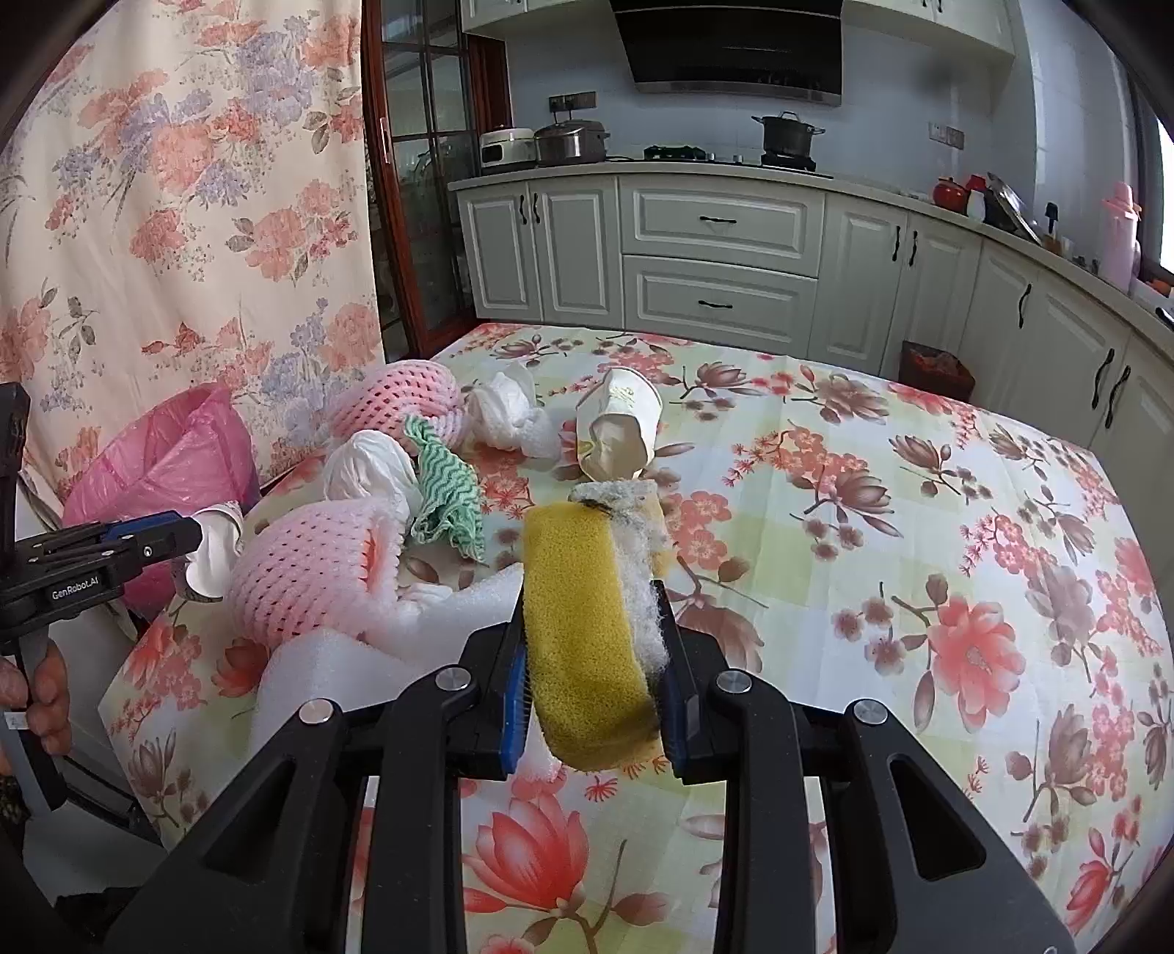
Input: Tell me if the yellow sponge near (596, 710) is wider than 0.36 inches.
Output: yes
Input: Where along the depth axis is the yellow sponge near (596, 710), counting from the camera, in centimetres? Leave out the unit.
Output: 8.2
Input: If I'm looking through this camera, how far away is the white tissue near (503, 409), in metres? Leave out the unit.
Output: 0.307
